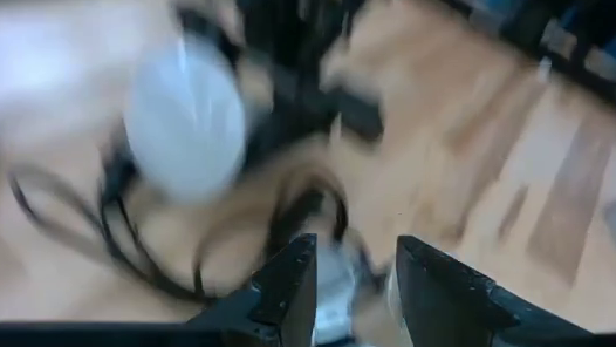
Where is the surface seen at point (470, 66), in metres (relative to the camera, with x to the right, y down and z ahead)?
(0.210, -0.138, 0.491)

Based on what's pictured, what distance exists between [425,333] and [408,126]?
312 millimetres

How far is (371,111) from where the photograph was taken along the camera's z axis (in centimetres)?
23.1

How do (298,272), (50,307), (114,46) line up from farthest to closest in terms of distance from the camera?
(114,46) > (50,307) > (298,272)

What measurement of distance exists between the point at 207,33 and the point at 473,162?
0.262 metres

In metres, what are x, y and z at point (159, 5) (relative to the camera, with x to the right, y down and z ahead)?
(-0.153, -0.174, 0.397)

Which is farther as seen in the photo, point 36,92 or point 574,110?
point 574,110

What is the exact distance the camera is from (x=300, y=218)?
0.268m

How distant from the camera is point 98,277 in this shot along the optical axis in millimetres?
207

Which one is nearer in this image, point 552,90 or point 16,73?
point 16,73

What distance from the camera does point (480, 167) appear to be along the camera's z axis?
0.359 m

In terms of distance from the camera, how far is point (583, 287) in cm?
29.3

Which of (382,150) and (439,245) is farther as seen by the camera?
(382,150)

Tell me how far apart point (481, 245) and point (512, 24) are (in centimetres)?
42.1

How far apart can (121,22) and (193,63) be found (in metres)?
0.242

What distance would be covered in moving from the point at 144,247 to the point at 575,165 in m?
0.427

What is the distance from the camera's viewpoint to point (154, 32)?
364mm

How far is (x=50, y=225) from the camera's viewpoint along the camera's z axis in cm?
21.9

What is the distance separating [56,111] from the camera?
27.3 cm

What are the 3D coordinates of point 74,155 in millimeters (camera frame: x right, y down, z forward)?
(-156, -12, 254)

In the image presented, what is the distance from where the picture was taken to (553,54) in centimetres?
54.8

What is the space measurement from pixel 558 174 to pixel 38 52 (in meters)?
0.490

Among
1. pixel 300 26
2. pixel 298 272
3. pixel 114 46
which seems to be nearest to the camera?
pixel 298 272
